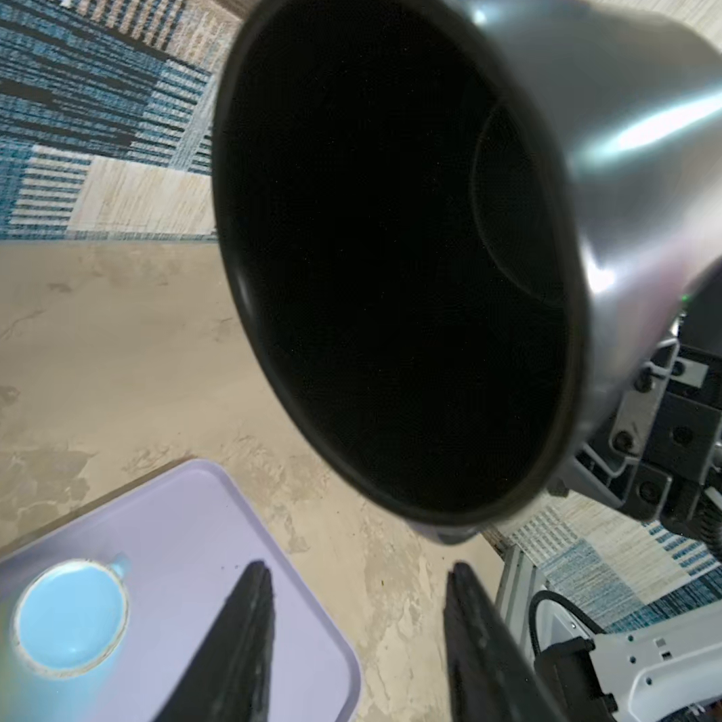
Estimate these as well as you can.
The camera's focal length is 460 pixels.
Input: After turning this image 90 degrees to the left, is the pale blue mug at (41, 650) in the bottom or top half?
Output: Bottom.
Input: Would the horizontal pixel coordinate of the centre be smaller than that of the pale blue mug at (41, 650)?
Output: No.
